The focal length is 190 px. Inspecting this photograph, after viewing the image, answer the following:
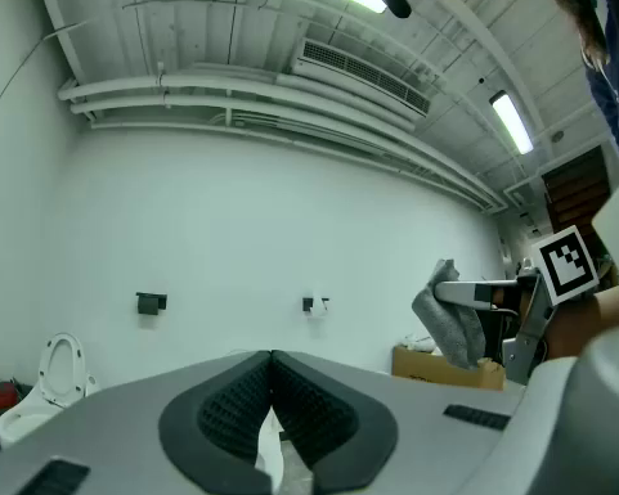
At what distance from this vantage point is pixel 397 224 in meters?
2.276

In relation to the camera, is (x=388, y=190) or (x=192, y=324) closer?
(x=192, y=324)

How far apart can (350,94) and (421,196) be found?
1758 mm

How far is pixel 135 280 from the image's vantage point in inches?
42.39

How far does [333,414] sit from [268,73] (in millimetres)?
2152

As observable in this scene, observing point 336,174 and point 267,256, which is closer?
point 267,256

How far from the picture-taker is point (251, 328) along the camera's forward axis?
1.343 meters

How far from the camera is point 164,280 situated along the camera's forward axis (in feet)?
3.833

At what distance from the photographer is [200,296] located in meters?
1.250

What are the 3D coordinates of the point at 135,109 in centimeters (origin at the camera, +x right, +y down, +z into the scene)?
(-179.7, -155.6, 134.3)

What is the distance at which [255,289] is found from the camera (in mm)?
1431

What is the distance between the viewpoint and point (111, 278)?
39.17 inches

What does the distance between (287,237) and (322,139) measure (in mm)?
1288

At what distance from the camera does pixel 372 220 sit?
2.120 m

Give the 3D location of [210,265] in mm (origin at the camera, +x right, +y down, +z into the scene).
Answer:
(-743, 135, 1339)

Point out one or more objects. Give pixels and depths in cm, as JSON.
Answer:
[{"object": "cloth", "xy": [445, 323], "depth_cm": 22.5}]

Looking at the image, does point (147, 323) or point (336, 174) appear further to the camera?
point (336, 174)

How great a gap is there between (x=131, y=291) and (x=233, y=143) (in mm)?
1623
